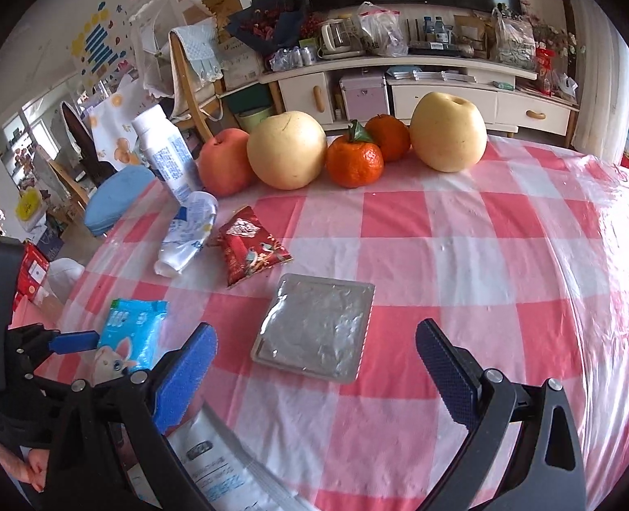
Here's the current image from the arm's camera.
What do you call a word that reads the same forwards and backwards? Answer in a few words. A palindrome
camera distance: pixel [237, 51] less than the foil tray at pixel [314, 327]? Nope.
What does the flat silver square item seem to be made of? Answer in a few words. Shiny metallic foil
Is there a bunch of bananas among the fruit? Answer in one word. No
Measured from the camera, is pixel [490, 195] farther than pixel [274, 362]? Yep.
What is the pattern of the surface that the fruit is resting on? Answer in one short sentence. The fruit is on a red and white checked tablecloth.
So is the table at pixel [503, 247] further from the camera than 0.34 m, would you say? Nope.
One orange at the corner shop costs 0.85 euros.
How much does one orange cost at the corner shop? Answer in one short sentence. One orange costs 0.85 euros.
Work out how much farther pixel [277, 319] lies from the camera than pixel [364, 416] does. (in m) ~0.035 m.
